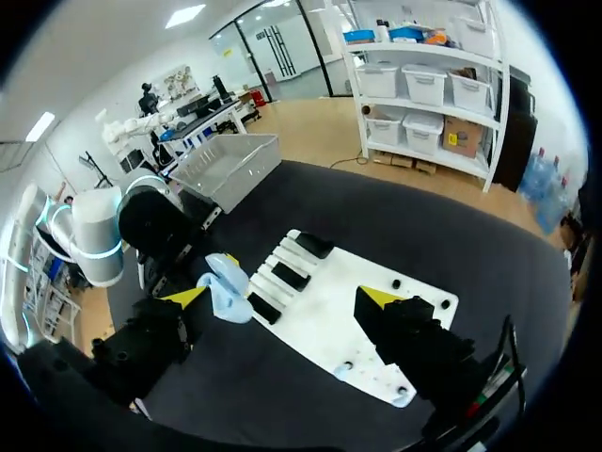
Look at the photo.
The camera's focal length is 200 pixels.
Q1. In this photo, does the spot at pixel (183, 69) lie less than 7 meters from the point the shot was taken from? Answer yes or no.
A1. yes

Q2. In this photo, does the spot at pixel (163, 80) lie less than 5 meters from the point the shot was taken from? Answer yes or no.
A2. yes

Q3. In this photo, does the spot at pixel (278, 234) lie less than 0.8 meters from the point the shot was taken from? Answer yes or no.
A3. yes

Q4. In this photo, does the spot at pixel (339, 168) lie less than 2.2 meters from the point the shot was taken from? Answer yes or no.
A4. yes

